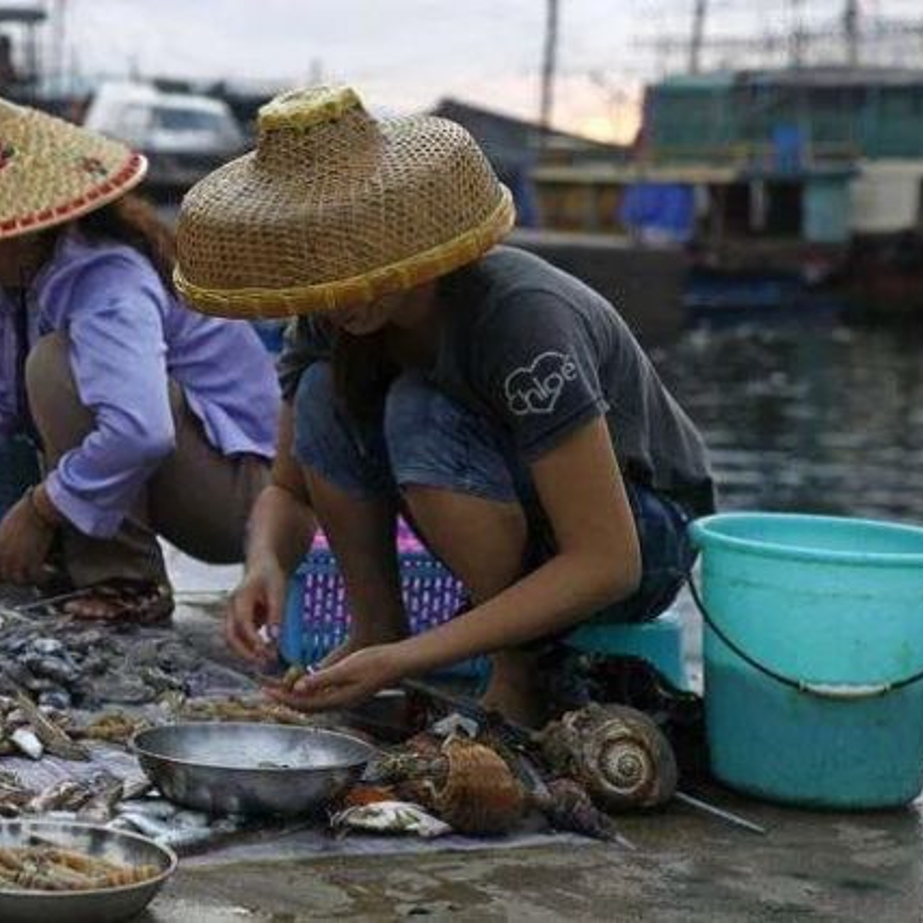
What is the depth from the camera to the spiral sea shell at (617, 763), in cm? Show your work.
Opposite edges: (544, 755), (675, 755)
Physical size parallel to the image plane ≈ 23.2 cm
Apparent size = 675 − 544 = 131 px
Focal length ≈ 2170 px
Depth = focal length × physical size ÷ apparent size = 2170 × 23.2 ÷ 131 = 384.3 cm
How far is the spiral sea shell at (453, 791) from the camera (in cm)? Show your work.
Opposite edges: (390, 751), (517, 829)
Physical size parallel to the image plane ≈ 24.8 cm
Apparent size = √((517 − 390)² + (829 − 751)²) = 149 px
Depth = focal length × physical size ÷ apparent size = 2170 × 24.8 ÷ 149 = 361.2 cm
